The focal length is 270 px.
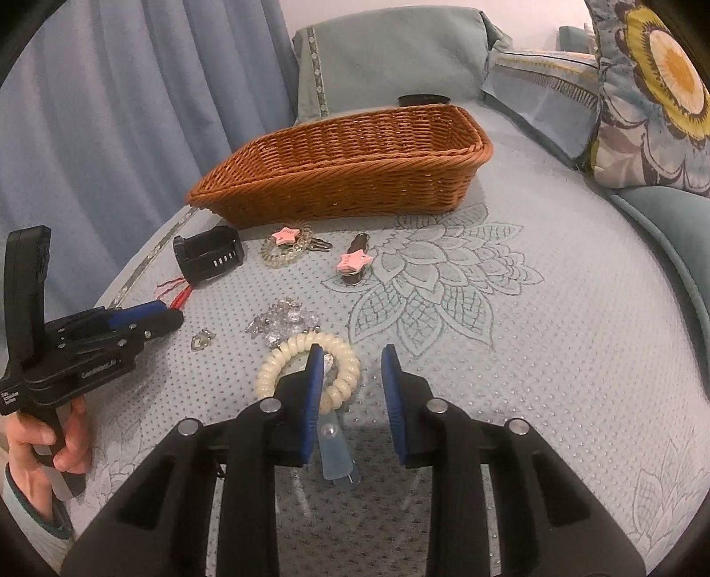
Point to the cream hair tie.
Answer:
[284, 350]

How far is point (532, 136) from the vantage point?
0.406 metres

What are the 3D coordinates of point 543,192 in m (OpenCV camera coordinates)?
(0.203, -0.103, 0.228)

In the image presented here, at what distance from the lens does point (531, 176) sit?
25.6cm

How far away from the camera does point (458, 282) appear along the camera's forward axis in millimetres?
163

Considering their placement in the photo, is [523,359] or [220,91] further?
[220,91]

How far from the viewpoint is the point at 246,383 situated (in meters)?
0.143

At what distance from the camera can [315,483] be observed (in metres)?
0.099

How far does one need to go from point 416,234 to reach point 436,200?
0.034 metres

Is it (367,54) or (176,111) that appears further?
(367,54)

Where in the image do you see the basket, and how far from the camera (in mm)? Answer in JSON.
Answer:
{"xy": [337, 162], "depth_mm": 183}

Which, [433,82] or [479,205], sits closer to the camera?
[479,205]

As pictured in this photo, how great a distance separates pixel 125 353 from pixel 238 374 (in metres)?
0.076

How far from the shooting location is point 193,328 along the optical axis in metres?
0.186

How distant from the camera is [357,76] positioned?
2.696ft

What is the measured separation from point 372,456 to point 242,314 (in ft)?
0.432

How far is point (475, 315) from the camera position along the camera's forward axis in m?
0.143

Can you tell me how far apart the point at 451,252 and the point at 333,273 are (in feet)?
0.277

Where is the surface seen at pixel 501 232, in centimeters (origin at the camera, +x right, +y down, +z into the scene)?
(11.5, -4.4, 18.9)
